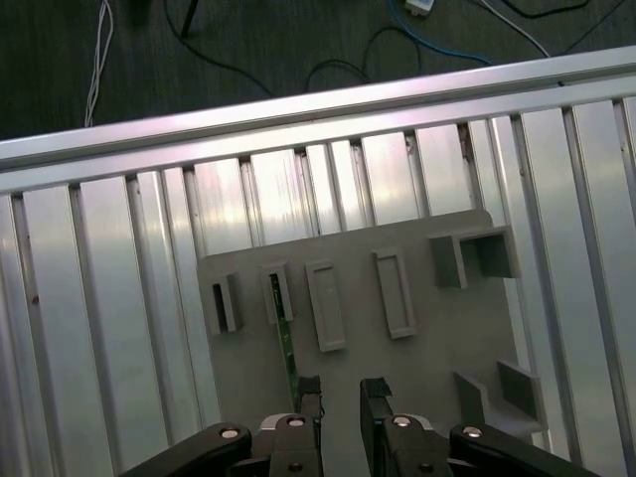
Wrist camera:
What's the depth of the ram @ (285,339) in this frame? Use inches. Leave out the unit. 9.8
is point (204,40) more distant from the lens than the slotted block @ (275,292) yes
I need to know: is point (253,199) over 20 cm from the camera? yes
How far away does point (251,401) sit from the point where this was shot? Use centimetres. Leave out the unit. 26.5
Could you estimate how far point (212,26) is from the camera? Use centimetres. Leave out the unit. 111.2
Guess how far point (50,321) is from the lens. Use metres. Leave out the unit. 0.268
